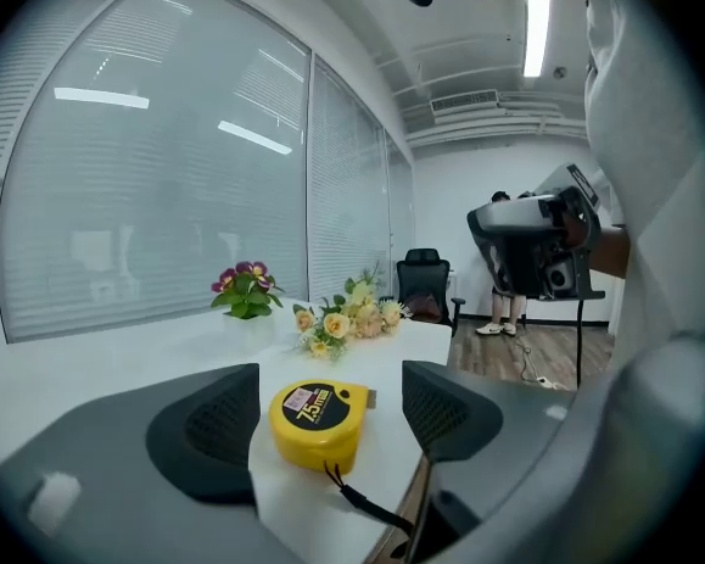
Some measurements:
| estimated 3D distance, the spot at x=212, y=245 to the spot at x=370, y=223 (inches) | 42.9 |
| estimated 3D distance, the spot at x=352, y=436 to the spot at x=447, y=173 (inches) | 122.0 |
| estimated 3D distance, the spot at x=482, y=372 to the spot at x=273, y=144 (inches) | 82.2 |
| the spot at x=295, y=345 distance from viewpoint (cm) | 30.8 |
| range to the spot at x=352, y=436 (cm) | 11.4 |
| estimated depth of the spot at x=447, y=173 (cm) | 230.1 |
